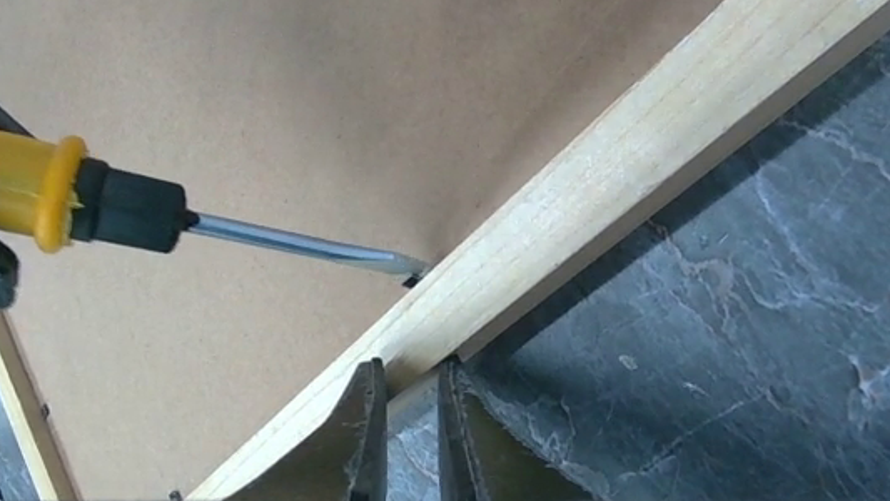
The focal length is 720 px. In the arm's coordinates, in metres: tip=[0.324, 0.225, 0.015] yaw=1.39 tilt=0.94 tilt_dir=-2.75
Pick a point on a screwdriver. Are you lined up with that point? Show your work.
Screwdriver: at (32, 187)
Going straight down, the gripper lands at: (417, 376)
Offset right in the picture: about -0.025 m
Offset up in the picture: about 0.038 m
Picture right, in the arm's axes = (cos(yaw), sin(yaw)) = (cos(1.39), sin(1.39)) = (0.180, 0.984)
Picture up, in the arm's axes = (-sin(yaw), cos(yaw)) = (-0.984, 0.180)
Move = offset right * picture right + offset up * picture up = -0.025 * (0.180, 0.984) + 0.038 * (-0.984, 0.180) = (-0.042, -0.018) m
New position = tip + move = (0.324, 0.225) + (-0.042, -0.018) = (0.282, 0.207) m
Length of the move = sqrt((-0.042)^2 + (-0.018)^2) = 0.046 m
Lined up (within 0.02 m)? 0.046 >= 0.02, so no
